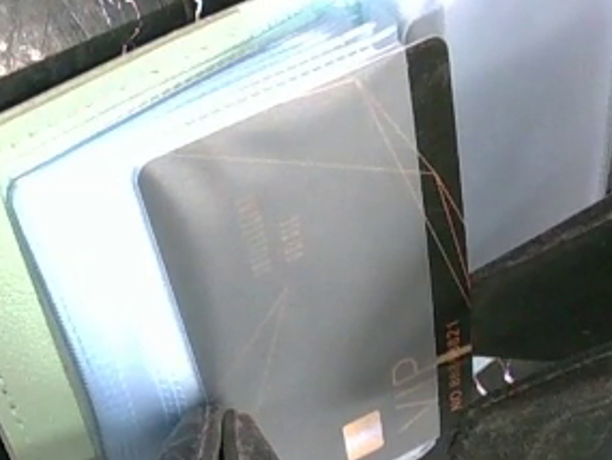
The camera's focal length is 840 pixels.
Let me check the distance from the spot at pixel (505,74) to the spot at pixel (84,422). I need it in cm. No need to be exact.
10 cm
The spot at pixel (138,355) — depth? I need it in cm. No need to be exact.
13 cm
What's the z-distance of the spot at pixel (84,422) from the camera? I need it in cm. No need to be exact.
13 cm
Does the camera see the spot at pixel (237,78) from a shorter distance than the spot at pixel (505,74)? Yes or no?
yes
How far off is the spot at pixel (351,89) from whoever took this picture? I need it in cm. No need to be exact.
13 cm
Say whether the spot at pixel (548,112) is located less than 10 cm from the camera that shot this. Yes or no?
no
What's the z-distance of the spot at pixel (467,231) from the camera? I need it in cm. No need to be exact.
17 cm
